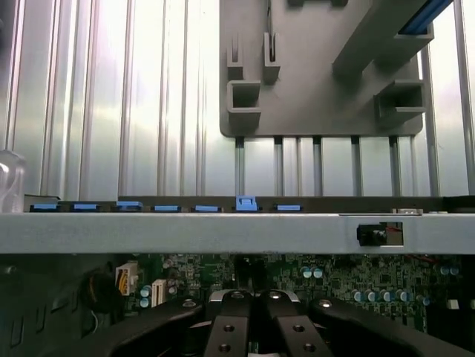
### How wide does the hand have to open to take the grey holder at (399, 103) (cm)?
4.2cm.

